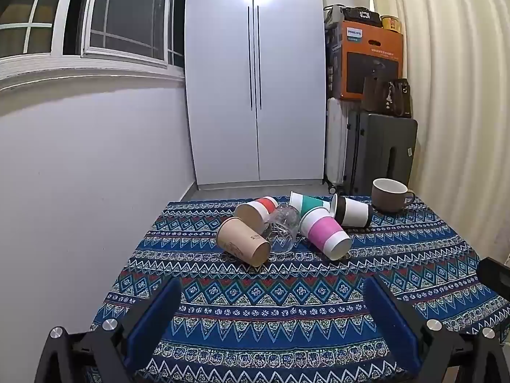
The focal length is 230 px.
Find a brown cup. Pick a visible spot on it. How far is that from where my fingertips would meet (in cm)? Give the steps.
Where the fingertips would meet: pixel (273, 274), depth ~ 13.1 cm
Brown cup: pixel (235, 236), depth ~ 39.5 cm
Ahead = object depth - fingertip depth = 39.5 - 13.1 = 26.4 cm
Right of the fingertips ~ -6.8 cm
Down from the fingertips ~ 0.3 cm
Straight-line distance = sqrt(ahead**2 + right**2 + down**2) = sqrt(26.4**2 + (-6.8)**2 + 0.3**2) = 27.3 cm
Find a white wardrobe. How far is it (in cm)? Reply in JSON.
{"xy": [255, 37], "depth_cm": 118.6}
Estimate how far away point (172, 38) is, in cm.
106.5
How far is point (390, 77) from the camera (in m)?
1.03
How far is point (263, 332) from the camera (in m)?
0.29
